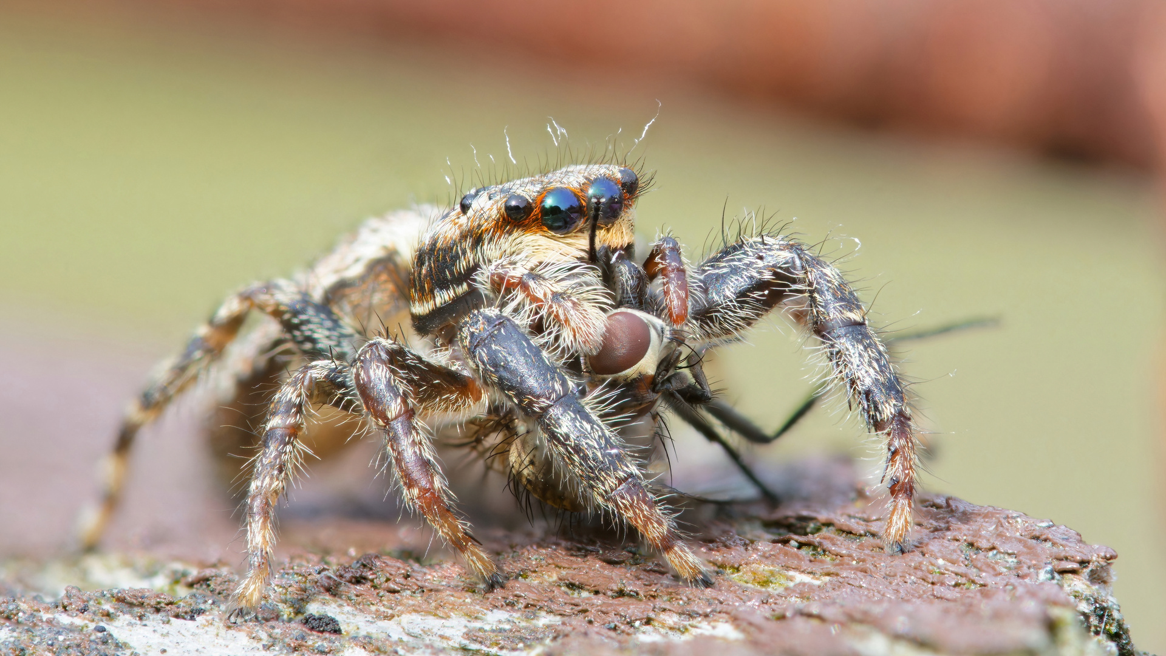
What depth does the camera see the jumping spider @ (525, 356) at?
2.1 centimetres
